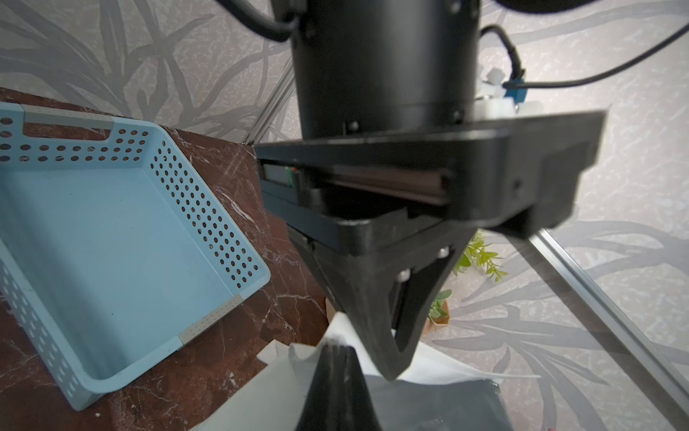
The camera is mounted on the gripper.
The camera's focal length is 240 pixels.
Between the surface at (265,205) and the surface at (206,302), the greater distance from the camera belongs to the surface at (206,302).
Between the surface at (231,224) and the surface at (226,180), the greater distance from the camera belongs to the surface at (226,180).
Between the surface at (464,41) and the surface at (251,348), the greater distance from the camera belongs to the surface at (251,348).
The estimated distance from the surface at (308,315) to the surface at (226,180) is 33.0 centimeters.
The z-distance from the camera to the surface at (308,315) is 47.0 centimeters.
